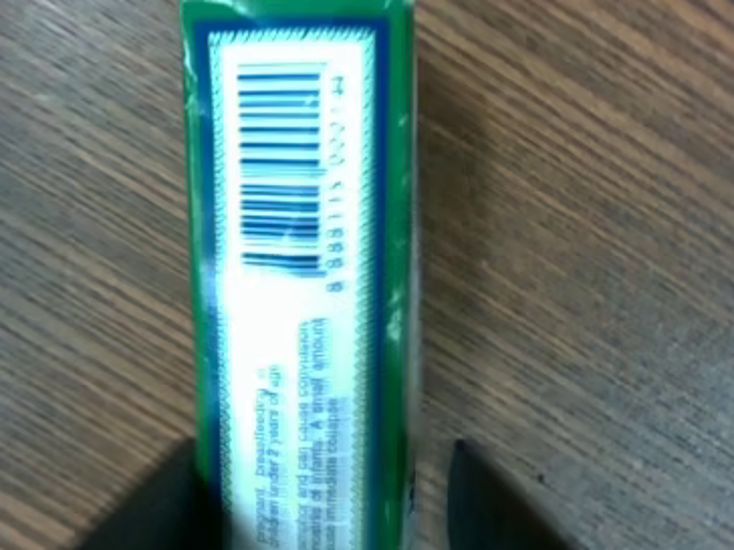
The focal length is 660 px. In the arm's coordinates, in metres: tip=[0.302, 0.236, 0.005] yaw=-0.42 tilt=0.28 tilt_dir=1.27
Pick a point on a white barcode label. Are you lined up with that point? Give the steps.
White barcode label: at (295, 73)
Going straight down, the gripper lands at: (325, 469)
Gap right in the image ~ -0.003 m
Gap up in the image ~ 0.055 m
Image right, in the arm's axes = (cos(yaw), sin(yaw)) = (cos(-0.42), sin(-0.42)) = (0.913, -0.408)
Image up, in the arm's axes = (-sin(yaw), cos(yaw)) = (0.408, 0.913)
Move = gap right * image right + gap up * image up = -0.003 * (0.913, -0.408) + 0.055 * (0.408, 0.913) = (0.020, 0.051) m
Goal = tip + move = (0.302, 0.236) + (0.020, 0.051) = (0.322, 0.287) m
Distance to move = sqrt(0.020**2 + 0.051**2) = 0.055 m
Lined up (within 0.02 m)? 0.055 >= 0.02, so no
